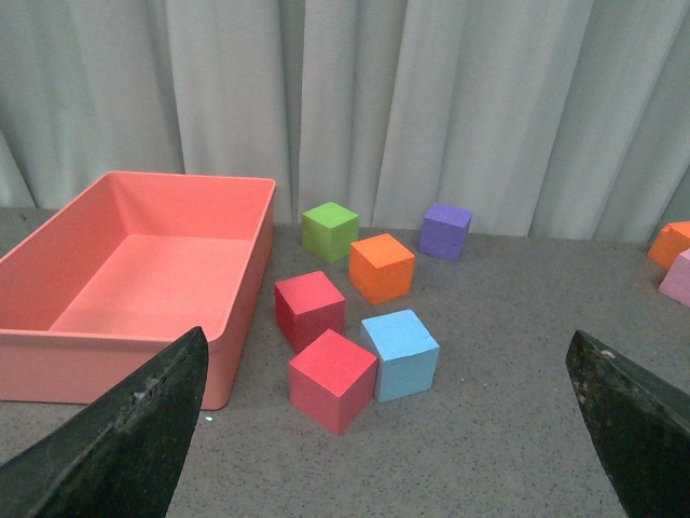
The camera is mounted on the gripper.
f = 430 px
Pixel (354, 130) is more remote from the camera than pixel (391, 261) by 12.3 cm.
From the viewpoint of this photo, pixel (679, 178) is 67.2 cm away.
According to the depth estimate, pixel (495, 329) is 53.1 cm from the camera.
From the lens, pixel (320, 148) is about 64.9 cm away.
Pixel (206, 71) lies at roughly 60.1 cm from the camera.
